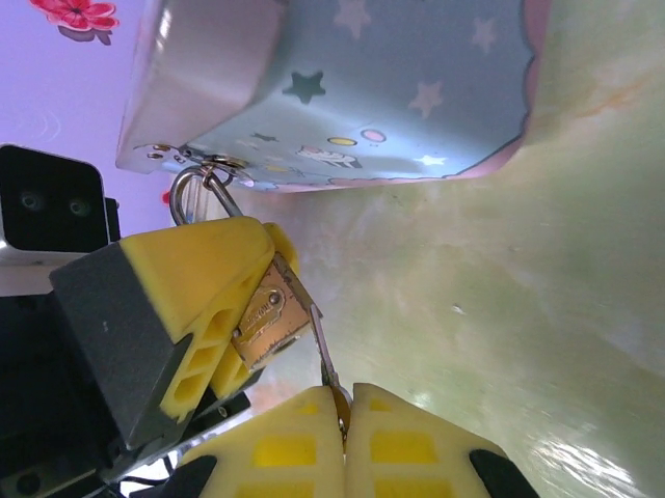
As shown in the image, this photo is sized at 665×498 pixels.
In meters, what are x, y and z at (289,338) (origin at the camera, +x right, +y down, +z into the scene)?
(-0.014, 0.027, 0.120)

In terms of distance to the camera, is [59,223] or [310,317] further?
[59,223]

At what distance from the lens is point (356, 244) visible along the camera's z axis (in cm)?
17.2

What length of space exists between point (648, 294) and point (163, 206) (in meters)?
0.725

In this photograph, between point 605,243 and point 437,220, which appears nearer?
point 605,243

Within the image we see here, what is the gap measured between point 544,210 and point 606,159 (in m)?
0.017

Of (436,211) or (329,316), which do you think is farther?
(329,316)

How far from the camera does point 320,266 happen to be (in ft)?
0.655

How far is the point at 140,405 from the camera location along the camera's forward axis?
0.109 m

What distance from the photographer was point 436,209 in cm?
13.1

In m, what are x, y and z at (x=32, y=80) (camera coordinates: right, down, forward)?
(-0.464, -0.260, 0.614)

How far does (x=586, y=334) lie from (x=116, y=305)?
0.396 feet

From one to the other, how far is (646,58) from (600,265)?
43 mm

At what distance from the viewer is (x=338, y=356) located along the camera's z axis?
0.183m

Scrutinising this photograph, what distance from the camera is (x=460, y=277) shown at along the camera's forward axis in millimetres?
122

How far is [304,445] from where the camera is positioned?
0.070 metres

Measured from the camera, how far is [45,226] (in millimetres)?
155
